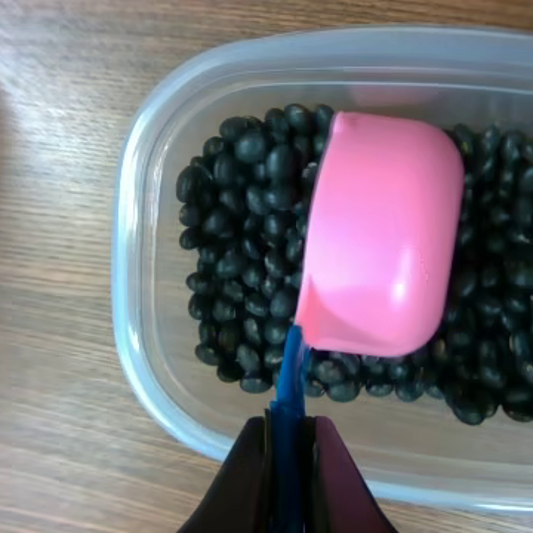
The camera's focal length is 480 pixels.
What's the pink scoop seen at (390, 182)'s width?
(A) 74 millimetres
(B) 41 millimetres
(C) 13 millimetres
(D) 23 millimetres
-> (B)
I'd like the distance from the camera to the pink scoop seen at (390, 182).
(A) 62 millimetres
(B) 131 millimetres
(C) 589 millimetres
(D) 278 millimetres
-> (B)
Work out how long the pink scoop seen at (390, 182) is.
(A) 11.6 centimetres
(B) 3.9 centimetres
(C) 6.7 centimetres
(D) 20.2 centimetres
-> (C)
